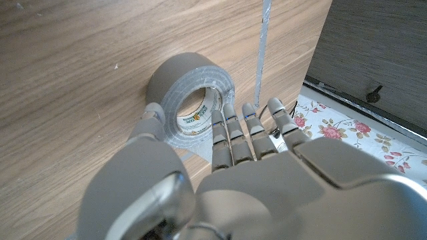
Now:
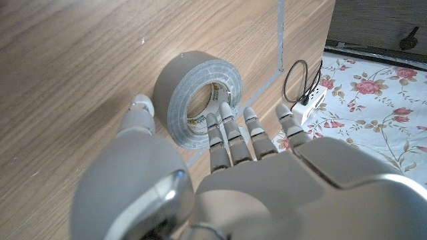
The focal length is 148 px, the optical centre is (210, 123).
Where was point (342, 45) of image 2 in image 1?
[322, 84]
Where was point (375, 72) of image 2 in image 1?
[340, 121]
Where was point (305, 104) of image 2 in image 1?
[276, 137]
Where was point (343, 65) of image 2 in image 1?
[315, 108]
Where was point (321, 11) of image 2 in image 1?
[299, 62]
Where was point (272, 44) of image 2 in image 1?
[250, 83]
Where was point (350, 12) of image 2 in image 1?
[332, 58]
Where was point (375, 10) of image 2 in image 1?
[351, 63]
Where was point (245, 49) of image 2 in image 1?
hidden
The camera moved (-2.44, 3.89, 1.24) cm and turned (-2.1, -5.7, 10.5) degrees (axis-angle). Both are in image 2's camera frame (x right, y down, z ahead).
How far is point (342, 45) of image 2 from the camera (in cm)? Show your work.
In image 1: (322, 84)
Lens distortion: small, but non-square pixels can throw off triangulation
Depth ≈ 150.9 cm
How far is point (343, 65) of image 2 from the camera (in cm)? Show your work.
In image 1: (315, 108)
Lens distortion: small, but non-square pixels can throw off triangulation
Depth ≈ 62.0 cm
